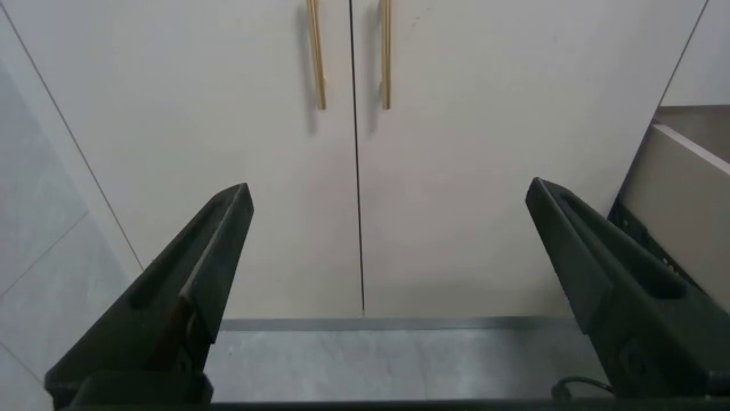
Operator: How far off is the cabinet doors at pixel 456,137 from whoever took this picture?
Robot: Its depth is about 516 mm.
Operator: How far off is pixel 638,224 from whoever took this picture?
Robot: Its depth is about 555 mm.
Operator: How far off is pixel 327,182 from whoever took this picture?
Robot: Its depth is about 561 mm.
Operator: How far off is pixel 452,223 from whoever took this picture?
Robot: Its depth is about 614 mm.
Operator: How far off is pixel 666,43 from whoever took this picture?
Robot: Its depth is about 439 mm.
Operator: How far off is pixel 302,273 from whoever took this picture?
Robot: Its depth is about 689 mm.
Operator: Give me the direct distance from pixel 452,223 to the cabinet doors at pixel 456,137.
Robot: approx 158 mm
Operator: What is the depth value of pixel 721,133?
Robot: It's 524 mm away.
